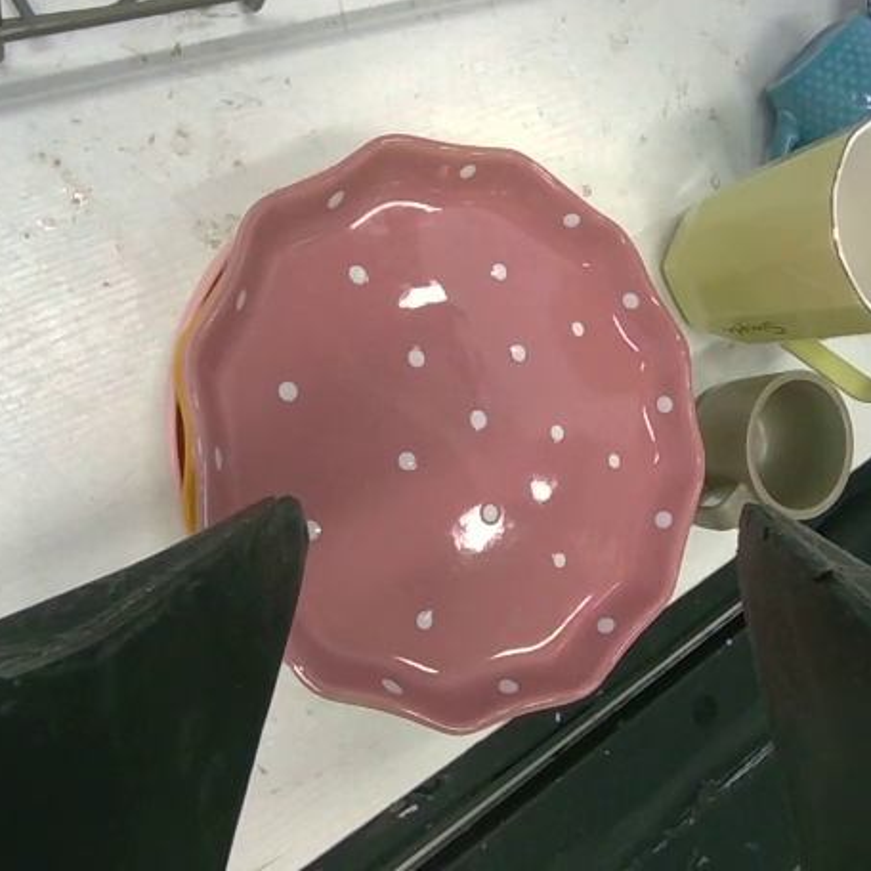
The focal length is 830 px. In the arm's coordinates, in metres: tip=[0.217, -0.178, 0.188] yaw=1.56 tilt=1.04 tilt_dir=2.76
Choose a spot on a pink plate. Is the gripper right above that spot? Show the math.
Pink plate: at (442, 375)
Spot straight below the gripper: (321, 493)
Gap right in the picture: about 0.043 m
Gap up in the picture: about 0.039 m
Picture right, in the arm's axes = (cos(yaw), sin(yaw)) = (cos(1.56), sin(1.56)) = (0.011, 1.000)
Picture up, in the arm's axes = (-sin(yaw), cos(yaw)) = (-1.000, 0.011)
Move = gap right * picture right + gap up * picture up = 0.043 * (0.011, 1.000) + 0.039 * (-1.000, 0.011) = (-0.039, 0.043) m
Goal = tip + move = (0.217, -0.178) + (-0.039, 0.043) = (0.178, -0.135) m
Distance to move = sqrt((-0.039)^2 + 0.043^2) = 0.058 m
Lined up (within 0.02 m)? 0.058 >= 0.02, so no
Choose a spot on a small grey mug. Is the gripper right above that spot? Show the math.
Small grey mug: at (803, 455)
Spot straight below the gripper: (321, 493)
Gap right in the picture: about 0.238 m
Gap up in the picture: about 0.016 m
Picture right, in the arm's axes = (cos(yaw), sin(yaw)) = (cos(1.56), sin(1.56)) = (0.011, 1.000)
Picture up, in the arm's axes = (-sin(yaw), cos(yaw)) = (-1.000, 0.011)
Move = gap right * picture right + gap up * picture up = 0.238 * (0.011, 1.000) + 0.016 * (-1.000, 0.011) = (-0.013, 0.238) m
Goal = tip + move = (0.217, -0.178) + (-0.013, 0.238) = (0.204, 0.060) m
Distance to move = sqrt((-0.013)^2 + 0.238^2) = 0.238 m
Lined up (within 0.02 m)? 0.238 >= 0.02, so no
